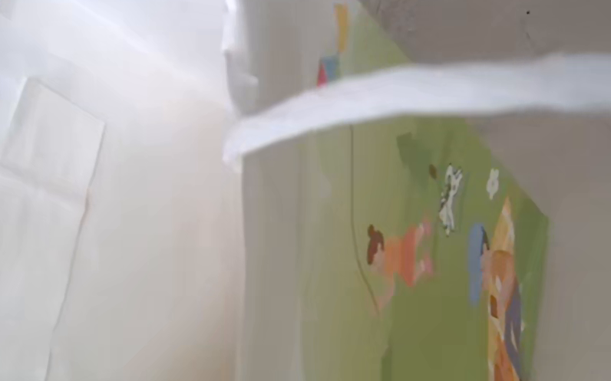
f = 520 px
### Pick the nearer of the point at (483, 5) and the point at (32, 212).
point at (32, 212)

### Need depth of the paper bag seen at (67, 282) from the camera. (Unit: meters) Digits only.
0.191

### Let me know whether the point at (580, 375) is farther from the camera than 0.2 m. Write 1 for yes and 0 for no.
1

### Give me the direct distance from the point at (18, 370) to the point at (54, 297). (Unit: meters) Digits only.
0.029

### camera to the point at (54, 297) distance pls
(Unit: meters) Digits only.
0.188

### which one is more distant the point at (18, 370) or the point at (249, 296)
point at (18, 370)

